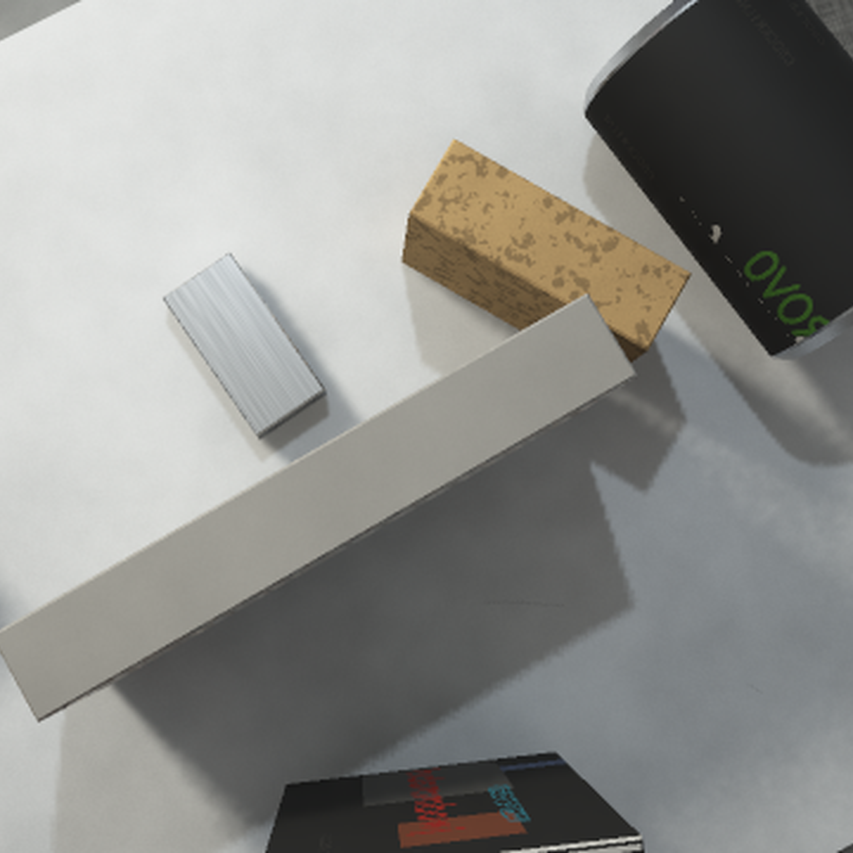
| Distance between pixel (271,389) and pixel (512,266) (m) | 0.096 m |
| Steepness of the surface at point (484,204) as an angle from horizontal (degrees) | 0 degrees |
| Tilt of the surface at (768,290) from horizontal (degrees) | 64 degrees |
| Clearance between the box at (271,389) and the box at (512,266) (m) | 0.048 m |
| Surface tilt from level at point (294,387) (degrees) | 1 degree |
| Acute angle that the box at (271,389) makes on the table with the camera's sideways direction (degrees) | 55 degrees |
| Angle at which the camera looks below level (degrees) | 83 degrees |
